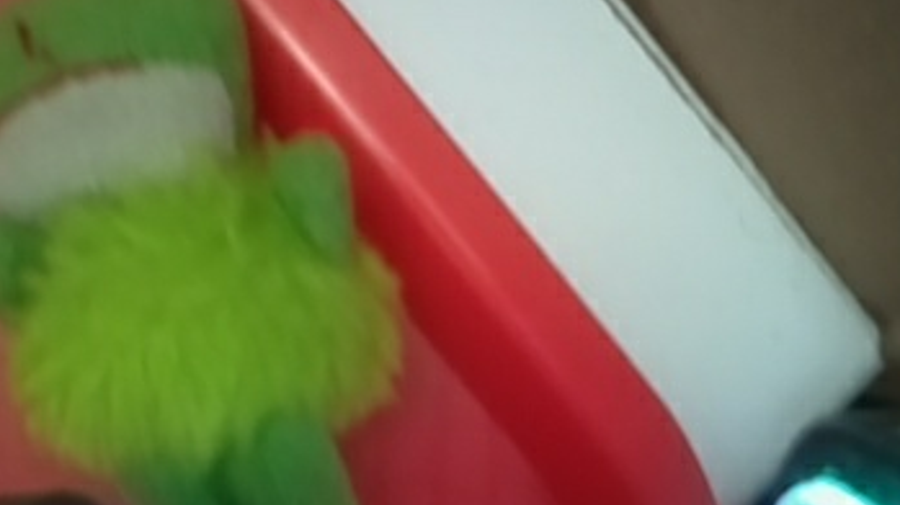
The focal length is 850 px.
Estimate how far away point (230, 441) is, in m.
0.086
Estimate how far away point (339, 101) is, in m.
0.106
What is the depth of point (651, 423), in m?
0.112
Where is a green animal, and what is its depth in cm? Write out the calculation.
Position in the image: (181, 276)
Opposite edges: (16, 387), (350, 214)
Apparent span = sqrt((350 - 16)^2 + (387 - 214)^2) = 376 px
Actual span: about 3.9 cm
Distance = focal length * actual span / apparent span = 850 * 3.9 / 376 = 8.8 cm
